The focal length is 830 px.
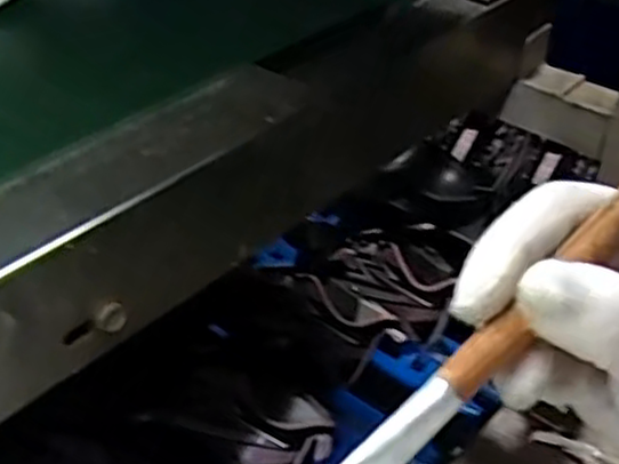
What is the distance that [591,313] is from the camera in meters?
0.208

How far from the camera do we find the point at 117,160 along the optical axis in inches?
16.45

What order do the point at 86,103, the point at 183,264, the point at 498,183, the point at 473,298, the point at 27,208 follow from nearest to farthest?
the point at 473,298 < the point at 27,208 < the point at 183,264 < the point at 86,103 < the point at 498,183

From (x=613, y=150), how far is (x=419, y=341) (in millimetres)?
338

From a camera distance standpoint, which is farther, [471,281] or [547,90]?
[547,90]

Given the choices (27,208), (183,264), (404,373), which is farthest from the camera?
(404,373)

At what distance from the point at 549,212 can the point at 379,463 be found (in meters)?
0.084

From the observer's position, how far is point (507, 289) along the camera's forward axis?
0.729 ft

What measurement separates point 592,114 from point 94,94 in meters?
0.365

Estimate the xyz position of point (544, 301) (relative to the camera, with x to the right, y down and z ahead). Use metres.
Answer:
(0.060, 0.018, 0.210)

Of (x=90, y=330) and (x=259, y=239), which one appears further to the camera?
(x=259, y=239)

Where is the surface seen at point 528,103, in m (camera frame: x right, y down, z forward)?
(0.174, -0.102, 0.655)

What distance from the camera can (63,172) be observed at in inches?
16.40

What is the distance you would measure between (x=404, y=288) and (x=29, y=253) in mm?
598

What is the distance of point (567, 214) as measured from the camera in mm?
230

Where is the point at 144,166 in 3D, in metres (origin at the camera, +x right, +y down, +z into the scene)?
(-0.081, -0.032, 0.410)

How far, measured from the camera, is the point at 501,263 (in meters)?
0.225

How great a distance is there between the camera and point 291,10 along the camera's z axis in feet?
2.027

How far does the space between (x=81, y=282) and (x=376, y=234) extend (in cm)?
61.0

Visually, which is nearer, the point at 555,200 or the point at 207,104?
the point at 555,200

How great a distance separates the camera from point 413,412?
227mm

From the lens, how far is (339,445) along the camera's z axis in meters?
0.777

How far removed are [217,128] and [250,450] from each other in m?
0.401
